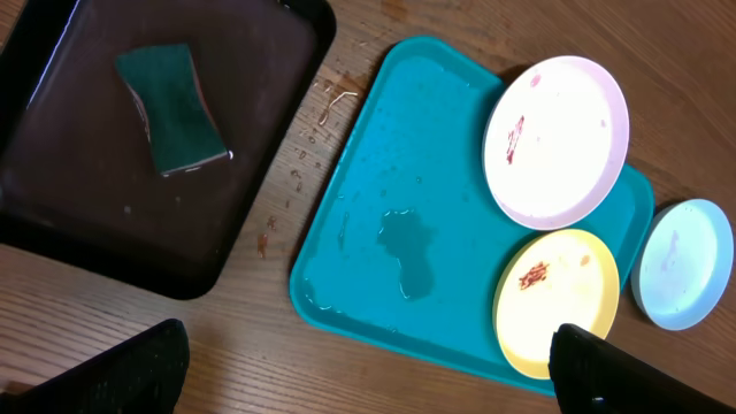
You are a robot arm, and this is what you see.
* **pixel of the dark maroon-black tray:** x=69, y=219
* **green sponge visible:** yep
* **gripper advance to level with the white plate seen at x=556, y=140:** 34 centimeters
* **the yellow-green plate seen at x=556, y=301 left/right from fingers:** right: 23 centimeters
